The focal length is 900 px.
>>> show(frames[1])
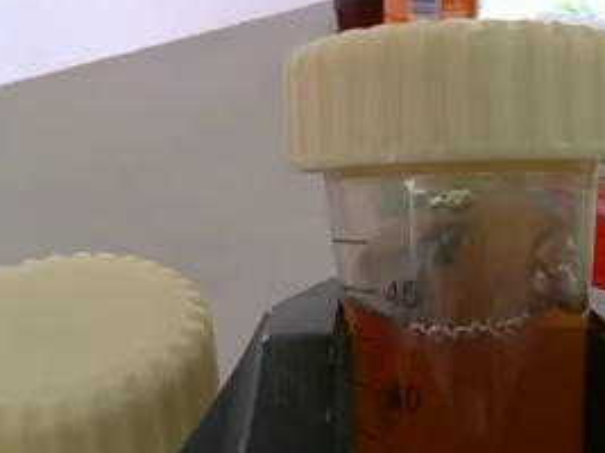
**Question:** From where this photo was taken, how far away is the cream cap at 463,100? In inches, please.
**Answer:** 3.0 inches

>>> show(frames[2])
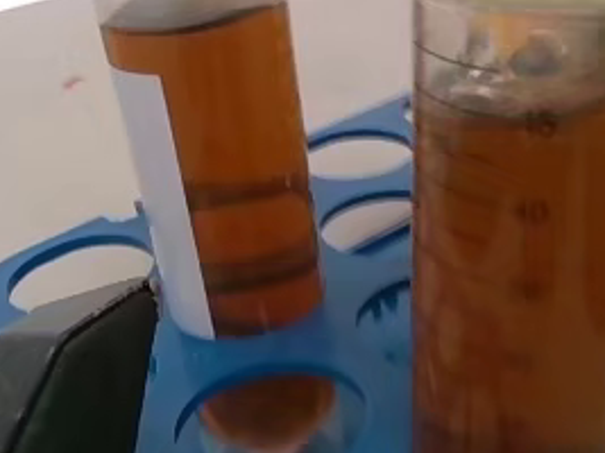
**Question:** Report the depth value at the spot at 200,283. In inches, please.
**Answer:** 6.5 inches

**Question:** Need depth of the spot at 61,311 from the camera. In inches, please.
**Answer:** 3.4 inches

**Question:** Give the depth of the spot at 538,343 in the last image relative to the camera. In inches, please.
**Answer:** 4.1 inches

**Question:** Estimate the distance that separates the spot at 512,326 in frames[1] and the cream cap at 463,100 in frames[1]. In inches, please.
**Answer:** 0.8 inches

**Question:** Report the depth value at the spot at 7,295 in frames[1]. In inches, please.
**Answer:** 4.7 inches

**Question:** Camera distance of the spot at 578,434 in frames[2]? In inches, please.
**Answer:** 4.3 inches

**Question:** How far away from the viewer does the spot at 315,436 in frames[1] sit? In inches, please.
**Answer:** 2.9 inches

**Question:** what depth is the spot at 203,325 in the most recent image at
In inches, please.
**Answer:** 6.7 inches

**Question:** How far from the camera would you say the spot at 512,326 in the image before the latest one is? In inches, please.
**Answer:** 3.1 inches

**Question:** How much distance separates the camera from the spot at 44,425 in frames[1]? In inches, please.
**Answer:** 3.8 inches

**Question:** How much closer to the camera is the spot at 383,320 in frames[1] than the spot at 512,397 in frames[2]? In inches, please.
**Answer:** 1.0 inches

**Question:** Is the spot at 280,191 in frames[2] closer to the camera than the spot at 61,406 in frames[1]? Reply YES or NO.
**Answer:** NO

